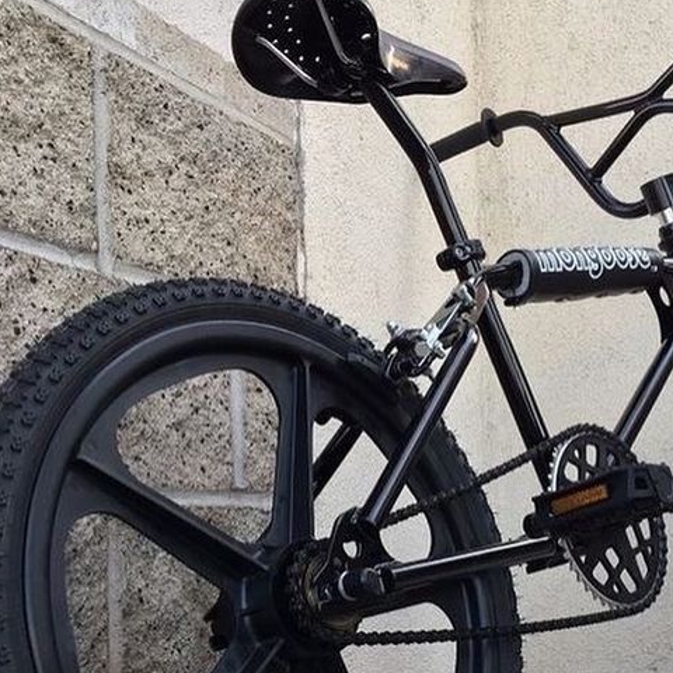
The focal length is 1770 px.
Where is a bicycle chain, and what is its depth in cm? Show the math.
Location: (446, 634)
Edges: (300, 620), (606, 432)
Apparent span = √((606 - 300)² + (620 - 432)²) = 359 px
True span ≈ 31.5 cm
Distance from the camera = focal length · true span / apparent span = 1770 · 31.5 / 359 = 155.3 cm
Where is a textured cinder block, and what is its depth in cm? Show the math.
Location: (196, 187)
Edges: (107, 66), (292, 288)
Apparent span = √((292 - 107)² + (288 - 66)²) = 289 px
True span ≈ 29.5 cm
Distance from the camera = focal length · true span / apparent span = 1770 · 29.5 / 289 = 180.7 cm
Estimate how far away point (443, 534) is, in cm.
164.3
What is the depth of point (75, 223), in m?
1.65
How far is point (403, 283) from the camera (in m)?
2.24
